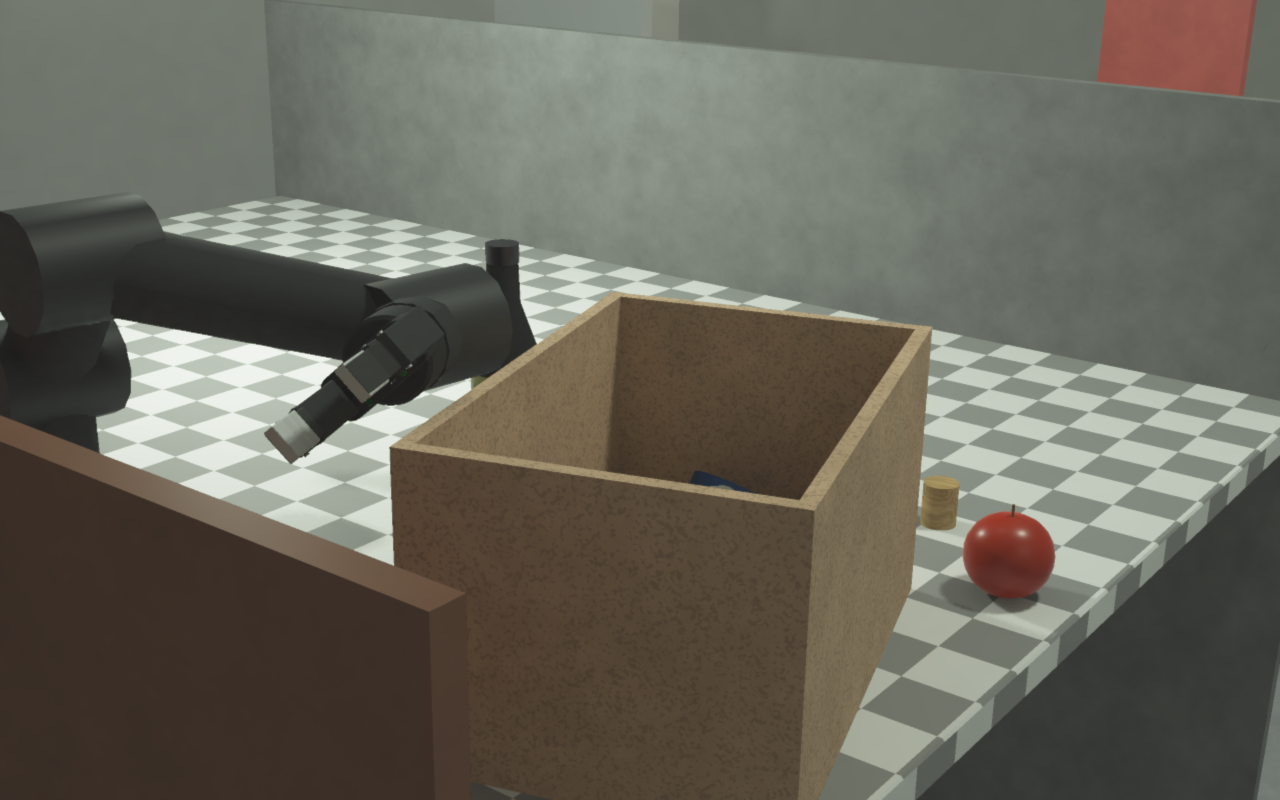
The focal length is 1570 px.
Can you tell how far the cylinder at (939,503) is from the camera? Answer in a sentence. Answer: From the viewpoint of this photo, the cylinder at (939,503) is 1.37m away.
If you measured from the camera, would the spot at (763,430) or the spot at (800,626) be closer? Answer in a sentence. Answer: In the comparison between the spot at (763,430) and the spot at (800,626), the closer to the camera is the spot at (800,626).
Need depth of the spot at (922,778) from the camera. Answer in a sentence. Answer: The camera sees the spot at (922,778) at a depth of 1.03m.
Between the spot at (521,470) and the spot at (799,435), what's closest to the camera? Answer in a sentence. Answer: Between the spot at (799,435) and the spot at (521,470), the nearer to the camera turns out to be the spot at (521,470).
